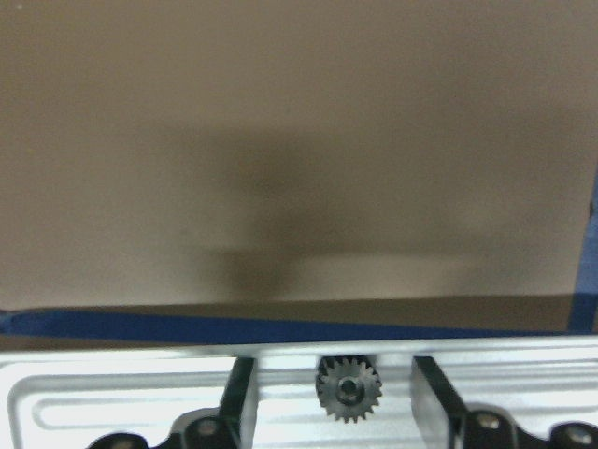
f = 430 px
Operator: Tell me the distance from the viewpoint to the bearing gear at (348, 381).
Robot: Around 0.144 m.
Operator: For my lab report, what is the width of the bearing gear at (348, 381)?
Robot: It measures about 0.021 m.
